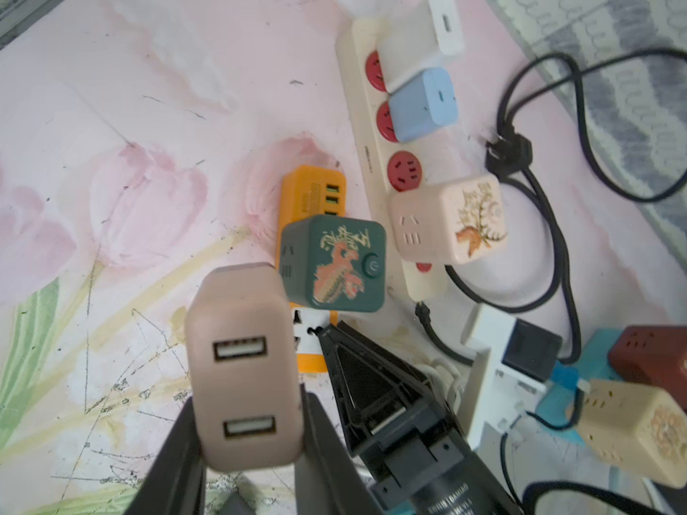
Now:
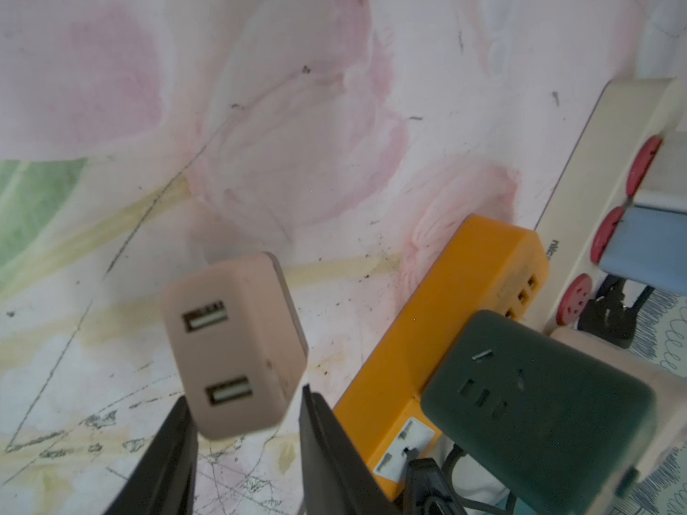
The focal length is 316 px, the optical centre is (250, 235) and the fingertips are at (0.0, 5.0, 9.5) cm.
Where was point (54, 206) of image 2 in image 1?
[55, 299]
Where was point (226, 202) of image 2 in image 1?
[123, 259]
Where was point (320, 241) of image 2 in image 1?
[185, 247]
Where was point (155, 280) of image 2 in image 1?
[110, 309]
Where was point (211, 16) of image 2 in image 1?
[76, 199]
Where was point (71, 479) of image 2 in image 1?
[122, 421]
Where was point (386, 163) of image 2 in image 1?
[198, 191]
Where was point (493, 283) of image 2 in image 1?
[293, 207]
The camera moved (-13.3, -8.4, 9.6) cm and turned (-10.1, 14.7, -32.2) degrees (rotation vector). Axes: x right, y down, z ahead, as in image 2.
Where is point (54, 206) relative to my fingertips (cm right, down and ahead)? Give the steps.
Match in image 1: (55, 299)
Lens distortion: small
With the camera's turn undone = (55, 299) rotated by (10.1, -14.7, 32.2) degrees = (-70, 86)
Parallax in x = -70 − 54 = -124 px
Pixels from centre = -70 − 250 = -320 px
Depth = (focal length × move right − pixels from centre × move ahead) / parallax = (316 × (-13.3) − (-320) × 9.6) / (-124) = (-4202.8 − (-3072)) / (-124) = -1130.8 / (-124) = 9.1 cm
Right of the camera = (x − centre x) × depth / focal length = (54 − 250) × 9.1 / 316 = -5.6 cm
Down from the camera = (y − centre y) × depth / focal length = (206 − 235) × 9.1 / 316 = -0.8 cm
From the fingertips = (right, down, depth) − fingertips = (-5.6, -0.8, 9.1) − (0.0, 5.0, 9.5) = (-5.6, -5.8, -0.4) cm
Between the fingers? no
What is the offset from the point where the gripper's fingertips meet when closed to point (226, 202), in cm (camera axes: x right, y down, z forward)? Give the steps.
Match in image 1: (123, 259)
Lens distortion: small
With the camera's turn undone = (123, 259) rotated by (10.1, -14.7, 32.2) degrees = (40, 96)
Parallax in x = 40 − 226 = -186 px
Pixels from centre = 40 − 250 = -210 px
Depth = (focal length × move right − pixels from centre × move ahead) / parallax = (316 × (-13.3) − (-210) × 9.6) / (-186) = (-4202.8 − (-2016)) / (-186) = -2186.8 / (-186) = 11.8 cm
Right of the camera = (x − centre x) × depth / focal length = (226 − 250) × 11.8 / 316 = -0.9 cm
Down from the camera = (y − centre y) × depth / focal length = (202 − 235) × 11.8 / 316 = -1.2 cm
From the fingertips = (right, down, depth) − fingertips = (-0.9, -1.2, 11.8) − (0.0, 5.0, 9.5) = (-0.9, -6.2, 2.3) cm
Between the fingers? no
